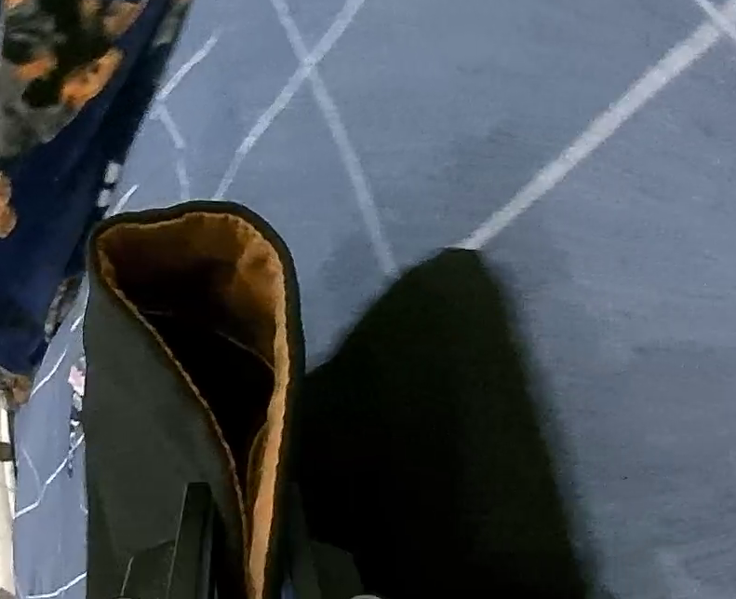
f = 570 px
Question: Which is more close to camera, the surface at x=547, y=71 or the surface at x=586, y=483?
Answer: The surface at x=586, y=483

Question: Distance of the surface at x=309, y=83 from the lens?
Answer: 23.1 cm

Question: What's the camera depth reading for the surface at x=478, y=368?
Answer: 14.8 cm

